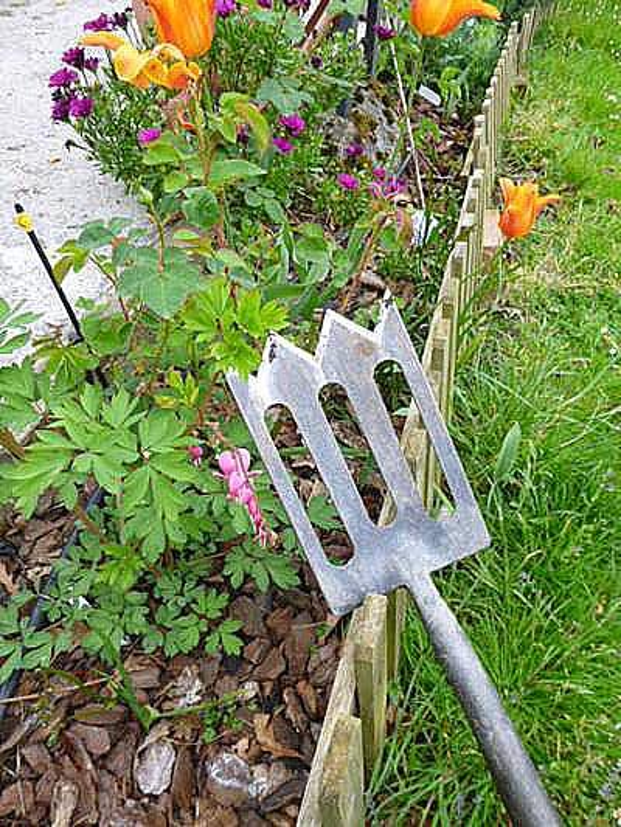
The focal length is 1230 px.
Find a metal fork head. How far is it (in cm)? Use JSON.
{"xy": [376, 425], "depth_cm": 87.9}
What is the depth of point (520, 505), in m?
1.202
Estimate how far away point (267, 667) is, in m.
1.067
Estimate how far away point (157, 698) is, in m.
1.043
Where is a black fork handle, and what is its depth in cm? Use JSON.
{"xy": [483, 711], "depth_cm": 84.9}
